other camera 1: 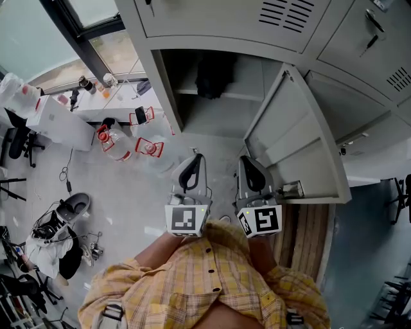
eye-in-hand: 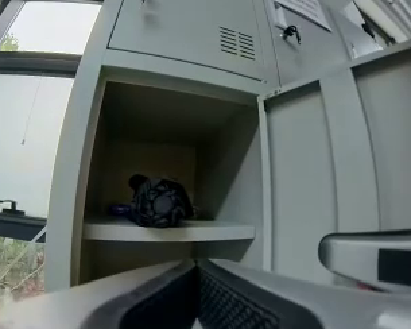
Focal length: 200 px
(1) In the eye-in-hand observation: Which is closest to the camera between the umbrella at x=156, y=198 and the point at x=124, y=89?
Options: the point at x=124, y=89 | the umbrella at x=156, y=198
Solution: the umbrella at x=156, y=198
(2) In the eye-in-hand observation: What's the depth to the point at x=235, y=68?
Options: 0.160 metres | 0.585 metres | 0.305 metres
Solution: 0.305 metres
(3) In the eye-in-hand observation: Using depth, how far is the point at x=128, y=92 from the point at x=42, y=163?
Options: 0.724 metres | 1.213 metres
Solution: 0.724 metres
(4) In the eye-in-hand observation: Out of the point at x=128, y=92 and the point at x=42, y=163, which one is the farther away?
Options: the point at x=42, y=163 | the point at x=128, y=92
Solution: the point at x=42, y=163
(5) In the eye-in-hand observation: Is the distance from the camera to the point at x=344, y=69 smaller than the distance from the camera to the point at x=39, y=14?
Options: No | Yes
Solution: Yes
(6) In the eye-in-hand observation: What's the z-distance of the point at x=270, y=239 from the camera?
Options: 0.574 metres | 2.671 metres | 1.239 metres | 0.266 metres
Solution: 0.266 metres
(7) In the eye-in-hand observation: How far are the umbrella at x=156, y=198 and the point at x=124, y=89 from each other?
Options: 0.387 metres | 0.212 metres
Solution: 0.212 metres
